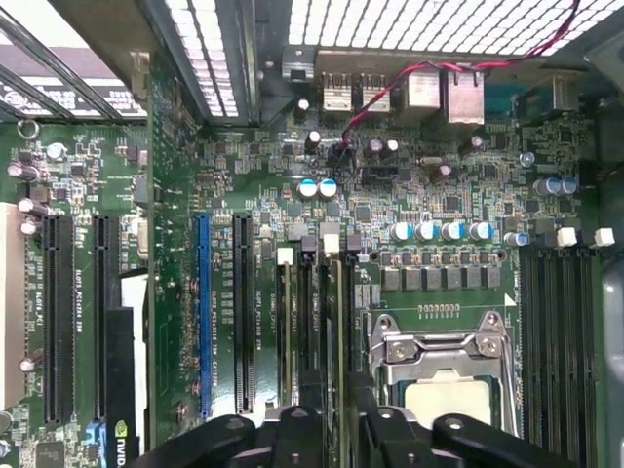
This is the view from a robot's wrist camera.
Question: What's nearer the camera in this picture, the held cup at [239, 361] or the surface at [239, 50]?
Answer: not in view

Question: Work out whether the surface at [392, 44] or the motherboard at [292, 166] is the more distant one.
Answer: the motherboard at [292, 166]

